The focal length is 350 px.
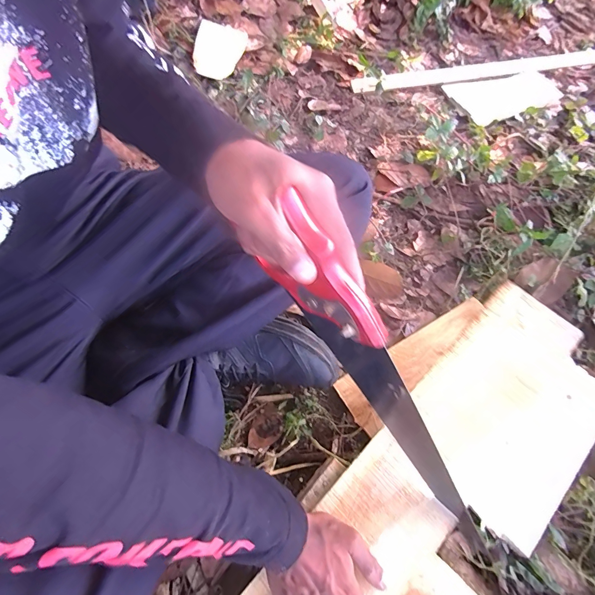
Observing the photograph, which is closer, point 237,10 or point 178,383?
point 178,383

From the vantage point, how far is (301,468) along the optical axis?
47.8 cm

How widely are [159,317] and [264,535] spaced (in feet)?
0.883

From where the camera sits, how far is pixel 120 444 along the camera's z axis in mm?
229

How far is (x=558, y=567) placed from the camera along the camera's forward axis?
0.430 metres

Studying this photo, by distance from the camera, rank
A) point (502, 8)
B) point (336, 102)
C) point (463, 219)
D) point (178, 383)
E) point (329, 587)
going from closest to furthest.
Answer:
point (329, 587)
point (178, 383)
point (463, 219)
point (336, 102)
point (502, 8)

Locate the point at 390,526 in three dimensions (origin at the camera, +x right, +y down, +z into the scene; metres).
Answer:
(0.103, 0.253, 0.388)

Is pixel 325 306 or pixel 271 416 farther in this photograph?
pixel 271 416

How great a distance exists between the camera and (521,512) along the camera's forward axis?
44.9 cm

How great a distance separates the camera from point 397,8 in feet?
3.589

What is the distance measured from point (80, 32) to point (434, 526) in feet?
1.801

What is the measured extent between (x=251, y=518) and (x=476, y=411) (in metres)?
0.304

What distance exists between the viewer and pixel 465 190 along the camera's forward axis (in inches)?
29.06

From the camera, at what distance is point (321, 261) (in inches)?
9.62

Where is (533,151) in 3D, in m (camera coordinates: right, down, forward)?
(0.562, -0.348, 0.834)

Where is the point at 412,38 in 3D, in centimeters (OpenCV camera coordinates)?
(34.0, -76.6, 103.7)

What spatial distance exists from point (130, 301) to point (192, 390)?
133 mm

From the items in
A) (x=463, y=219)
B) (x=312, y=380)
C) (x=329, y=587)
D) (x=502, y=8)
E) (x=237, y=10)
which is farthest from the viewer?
(x=502, y=8)

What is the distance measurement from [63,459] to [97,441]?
0.021 m

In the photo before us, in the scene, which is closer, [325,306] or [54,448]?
[54,448]

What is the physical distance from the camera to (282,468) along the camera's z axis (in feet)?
1.551

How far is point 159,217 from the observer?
17.61 inches

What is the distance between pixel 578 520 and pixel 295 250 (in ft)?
1.754
